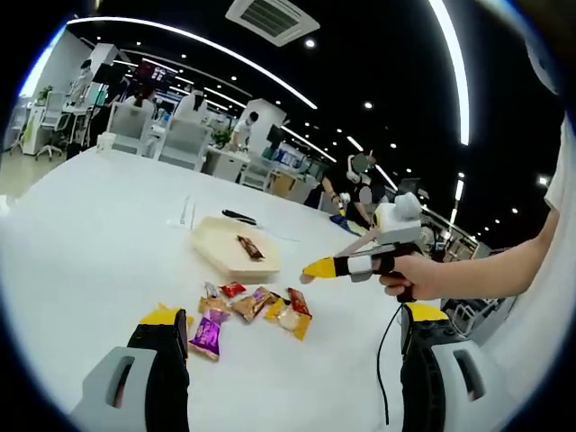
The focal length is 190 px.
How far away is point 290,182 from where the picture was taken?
16.045 ft

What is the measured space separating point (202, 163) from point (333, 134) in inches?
182.29

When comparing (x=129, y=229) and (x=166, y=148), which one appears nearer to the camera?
(x=129, y=229)

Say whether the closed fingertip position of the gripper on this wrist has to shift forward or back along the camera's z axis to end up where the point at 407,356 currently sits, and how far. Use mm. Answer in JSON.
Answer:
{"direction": "back", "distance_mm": 62}

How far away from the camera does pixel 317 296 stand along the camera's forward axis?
15.98 inches

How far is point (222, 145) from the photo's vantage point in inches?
112.80

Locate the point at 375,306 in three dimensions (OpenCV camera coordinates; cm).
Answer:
(24.4, 24.9, 47.2)

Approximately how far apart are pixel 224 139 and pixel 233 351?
127.02 inches

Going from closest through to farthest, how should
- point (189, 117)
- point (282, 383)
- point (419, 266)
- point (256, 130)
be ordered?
point (282, 383), point (419, 266), point (189, 117), point (256, 130)

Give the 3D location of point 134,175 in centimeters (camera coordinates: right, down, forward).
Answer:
(-54.4, -15.7, 48.2)

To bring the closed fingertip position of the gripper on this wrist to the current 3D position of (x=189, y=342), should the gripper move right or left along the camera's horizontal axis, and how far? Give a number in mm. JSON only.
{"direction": "left", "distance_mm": 117}

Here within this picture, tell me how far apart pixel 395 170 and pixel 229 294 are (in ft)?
20.178

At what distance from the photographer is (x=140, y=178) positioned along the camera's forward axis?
49.1 cm

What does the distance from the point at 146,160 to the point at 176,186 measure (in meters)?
0.317

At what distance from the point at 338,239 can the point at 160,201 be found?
83.7 centimetres

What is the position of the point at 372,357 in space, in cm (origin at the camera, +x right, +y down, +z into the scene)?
(15.4, 26.2, 26.9)

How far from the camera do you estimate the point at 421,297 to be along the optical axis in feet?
0.740

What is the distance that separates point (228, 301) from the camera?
0.896ft

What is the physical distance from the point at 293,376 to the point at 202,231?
339 millimetres

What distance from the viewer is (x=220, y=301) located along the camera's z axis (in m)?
0.255

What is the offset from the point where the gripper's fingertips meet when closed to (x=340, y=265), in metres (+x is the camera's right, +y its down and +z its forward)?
(0.071, 0.012, 0.129)

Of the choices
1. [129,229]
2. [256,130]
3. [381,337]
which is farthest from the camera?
[256,130]

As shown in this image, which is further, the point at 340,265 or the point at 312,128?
the point at 312,128

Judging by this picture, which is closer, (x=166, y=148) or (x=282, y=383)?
(x=282, y=383)

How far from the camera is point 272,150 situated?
12.603ft

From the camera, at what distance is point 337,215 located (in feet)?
4.732

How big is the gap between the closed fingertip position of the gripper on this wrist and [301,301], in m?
0.248
